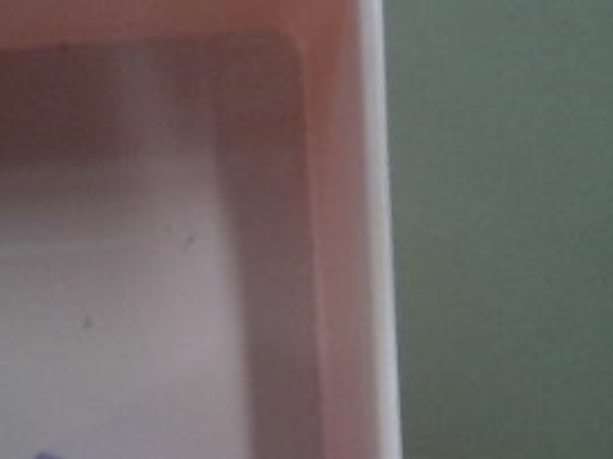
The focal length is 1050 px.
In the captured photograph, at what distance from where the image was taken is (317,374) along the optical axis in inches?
13.02

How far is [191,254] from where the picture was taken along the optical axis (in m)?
0.326

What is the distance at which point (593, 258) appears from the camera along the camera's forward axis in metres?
0.334

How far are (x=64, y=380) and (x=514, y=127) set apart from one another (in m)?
0.160

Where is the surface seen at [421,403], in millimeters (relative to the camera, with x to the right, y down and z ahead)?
(35, 53, 336)

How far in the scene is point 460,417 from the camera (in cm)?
33.7

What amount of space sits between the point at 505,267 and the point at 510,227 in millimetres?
13

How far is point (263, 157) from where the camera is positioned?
324mm

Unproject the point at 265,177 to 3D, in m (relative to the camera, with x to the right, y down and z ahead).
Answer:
(-0.013, -0.016, 0.325)

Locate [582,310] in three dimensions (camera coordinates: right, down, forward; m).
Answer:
(0.083, 0.024, 0.335)

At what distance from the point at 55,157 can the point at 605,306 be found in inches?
6.87

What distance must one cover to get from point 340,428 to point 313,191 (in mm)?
73

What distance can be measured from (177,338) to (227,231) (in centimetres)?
3.7

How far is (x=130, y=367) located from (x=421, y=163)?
0.110 m

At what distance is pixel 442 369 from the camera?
0.335 m

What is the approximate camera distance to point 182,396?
330 millimetres

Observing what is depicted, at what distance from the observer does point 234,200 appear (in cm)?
32.5

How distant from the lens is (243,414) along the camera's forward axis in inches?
13.06
